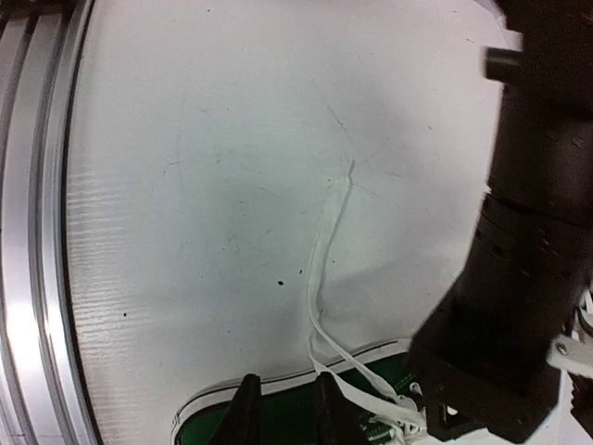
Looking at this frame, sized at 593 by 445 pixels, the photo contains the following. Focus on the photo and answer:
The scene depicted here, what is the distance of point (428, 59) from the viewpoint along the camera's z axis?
341 millimetres

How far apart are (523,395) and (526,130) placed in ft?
0.295

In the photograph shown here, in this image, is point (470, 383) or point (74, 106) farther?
point (74, 106)

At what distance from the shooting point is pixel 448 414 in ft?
0.495

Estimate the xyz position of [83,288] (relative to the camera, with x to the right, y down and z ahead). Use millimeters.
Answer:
(-128, 41, 168)

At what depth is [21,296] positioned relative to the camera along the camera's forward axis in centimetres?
14.2

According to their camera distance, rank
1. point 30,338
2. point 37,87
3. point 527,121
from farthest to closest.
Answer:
1. point 37,87
2. point 30,338
3. point 527,121

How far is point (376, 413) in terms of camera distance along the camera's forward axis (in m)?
0.198

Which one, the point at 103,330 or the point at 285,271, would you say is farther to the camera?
the point at 285,271

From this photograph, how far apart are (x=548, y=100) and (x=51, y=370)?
269mm

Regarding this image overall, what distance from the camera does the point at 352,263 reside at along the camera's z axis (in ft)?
0.803

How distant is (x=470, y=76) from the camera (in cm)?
37.9

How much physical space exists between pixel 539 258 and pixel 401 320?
7.23 inches

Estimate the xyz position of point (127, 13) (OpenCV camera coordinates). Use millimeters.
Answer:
(-136, -176, 204)

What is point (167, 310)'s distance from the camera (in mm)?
187

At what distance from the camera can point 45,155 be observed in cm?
16.2

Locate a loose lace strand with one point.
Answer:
(324,251)

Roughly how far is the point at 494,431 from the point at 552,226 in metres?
0.081
